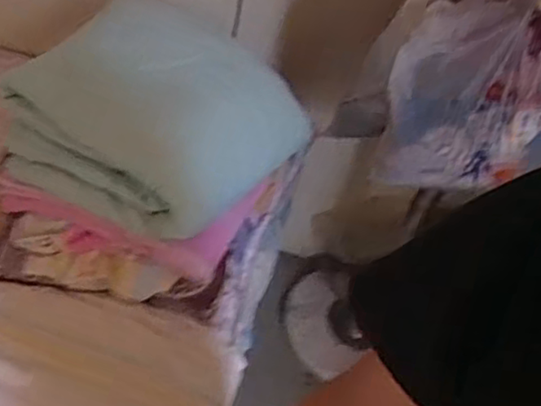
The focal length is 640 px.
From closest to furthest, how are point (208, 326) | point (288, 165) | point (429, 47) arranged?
1. point (429, 47)
2. point (208, 326)
3. point (288, 165)

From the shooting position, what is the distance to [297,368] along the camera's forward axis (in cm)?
151.1

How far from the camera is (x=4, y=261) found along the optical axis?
1019mm

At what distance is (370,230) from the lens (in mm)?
1558

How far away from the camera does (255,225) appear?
46.12 inches

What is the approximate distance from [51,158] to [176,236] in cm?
23.5

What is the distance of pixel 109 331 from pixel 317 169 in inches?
25.07

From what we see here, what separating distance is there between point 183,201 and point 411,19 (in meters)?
0.43

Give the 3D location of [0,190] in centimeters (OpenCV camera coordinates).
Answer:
(-46.5, -2.1, 103.8)

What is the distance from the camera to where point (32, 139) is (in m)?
0.96

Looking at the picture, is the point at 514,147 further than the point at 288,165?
No

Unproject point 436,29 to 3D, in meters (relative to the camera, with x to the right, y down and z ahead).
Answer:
(0.210, -0.230, 0.910)

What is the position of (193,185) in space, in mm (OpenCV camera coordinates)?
(-123, -28, 1009)

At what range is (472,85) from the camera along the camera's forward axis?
3.193 ft

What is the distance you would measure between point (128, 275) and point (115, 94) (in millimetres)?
286

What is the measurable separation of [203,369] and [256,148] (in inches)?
14.29

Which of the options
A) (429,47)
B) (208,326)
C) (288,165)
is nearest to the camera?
(429,47)

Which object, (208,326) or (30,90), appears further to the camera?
(208,326)

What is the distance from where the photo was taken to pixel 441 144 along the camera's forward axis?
3.178 feet

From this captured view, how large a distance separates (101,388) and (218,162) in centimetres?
39.8

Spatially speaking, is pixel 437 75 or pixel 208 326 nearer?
pixel 437 75

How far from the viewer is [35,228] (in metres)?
1.01

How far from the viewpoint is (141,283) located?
3.200 feet
